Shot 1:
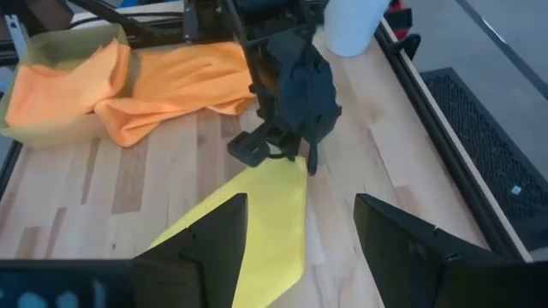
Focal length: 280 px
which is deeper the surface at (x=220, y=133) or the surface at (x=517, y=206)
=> In terms of distance to the camera, between the surface at (x=220, y=133) and the surface at (x=517, y=206) the larger belongs to the surface at (x=517, y=206).
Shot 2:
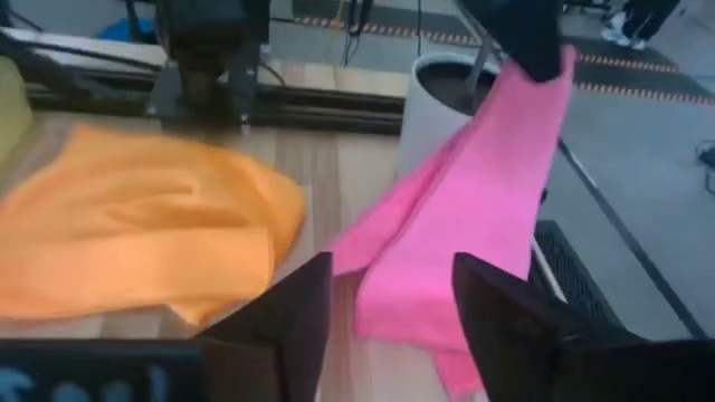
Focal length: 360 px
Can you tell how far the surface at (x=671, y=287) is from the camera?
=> From the lens, the surface at (x=671, y=287) is about 157.6 centimetres away.
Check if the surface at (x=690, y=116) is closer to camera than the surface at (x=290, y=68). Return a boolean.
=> False
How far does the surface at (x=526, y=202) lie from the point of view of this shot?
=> The depth of the surface at (x=526, y=202) is 17.6 centimetres.
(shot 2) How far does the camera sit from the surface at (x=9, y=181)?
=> The camera's distance to the surface at (x=9, y=181) comes out to 35.9 centimetres.
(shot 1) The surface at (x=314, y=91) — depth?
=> From the lens, the surface at (x=314, y=91) is about 27.6 centimetres away.
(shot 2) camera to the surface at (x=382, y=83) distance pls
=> The scene depth at the surface at (x=382, y=83) is 61.2 centimetres.
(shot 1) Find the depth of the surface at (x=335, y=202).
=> Along the camera's viewing axis, the surface at (x=335, y=202) is 42.3 centimetres out.
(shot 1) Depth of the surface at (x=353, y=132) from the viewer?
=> Relative to the camera, the surface at (x=353, y=132) sits at a depth of 48.9 centimetres.
